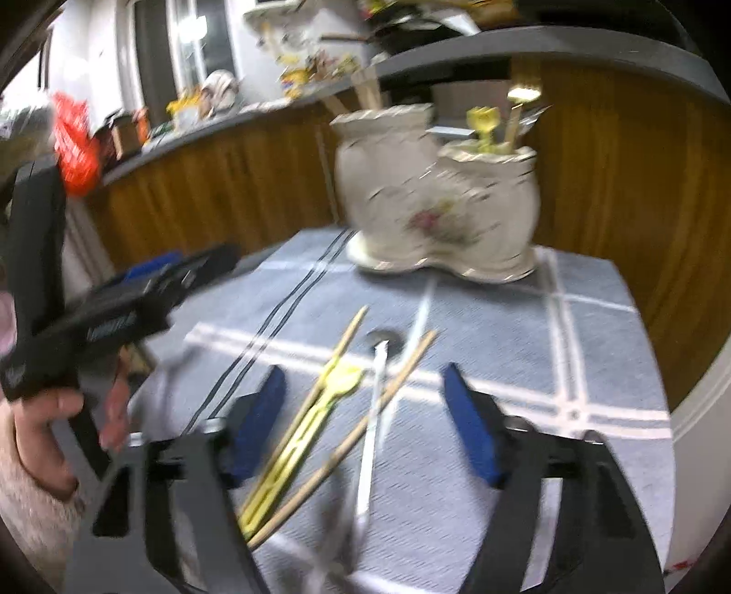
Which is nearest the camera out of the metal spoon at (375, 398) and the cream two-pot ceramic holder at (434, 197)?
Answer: Closer: the metal spoon
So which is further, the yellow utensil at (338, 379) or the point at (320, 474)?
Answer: The more distant is the yellow utensil at (338, 379).
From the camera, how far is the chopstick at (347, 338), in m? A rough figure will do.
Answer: That's 0.22 meters.
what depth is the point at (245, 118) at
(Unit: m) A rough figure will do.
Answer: Roughly 0.97 meters from the viewpoint.
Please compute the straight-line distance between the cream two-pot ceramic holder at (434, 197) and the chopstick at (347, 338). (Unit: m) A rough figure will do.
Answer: Best guess: 0.13 meters.
